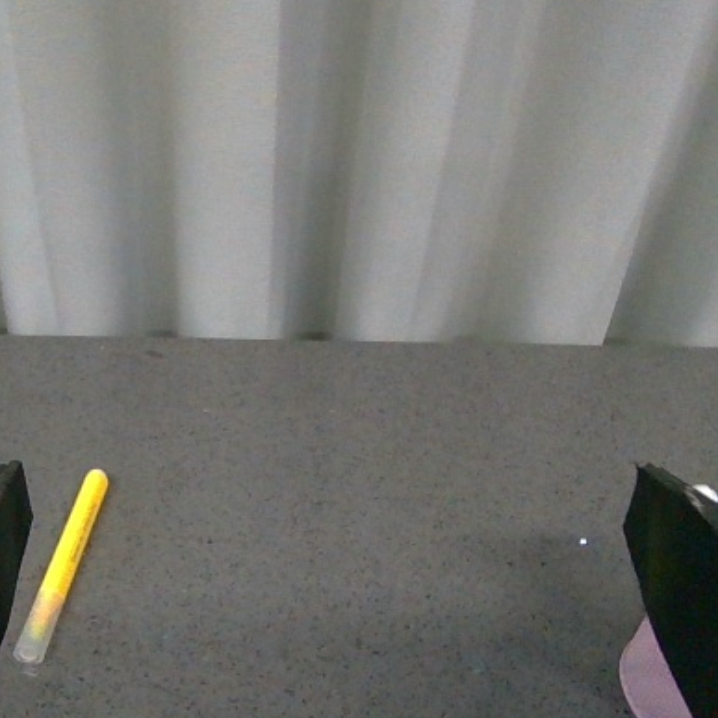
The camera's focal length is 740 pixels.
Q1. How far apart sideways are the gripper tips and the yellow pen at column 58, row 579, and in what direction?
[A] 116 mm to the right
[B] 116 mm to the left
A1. B

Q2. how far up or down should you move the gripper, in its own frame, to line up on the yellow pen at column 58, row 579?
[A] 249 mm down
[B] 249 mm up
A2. A

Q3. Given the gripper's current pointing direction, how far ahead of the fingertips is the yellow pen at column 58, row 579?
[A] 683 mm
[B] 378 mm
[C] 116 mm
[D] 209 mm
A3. D

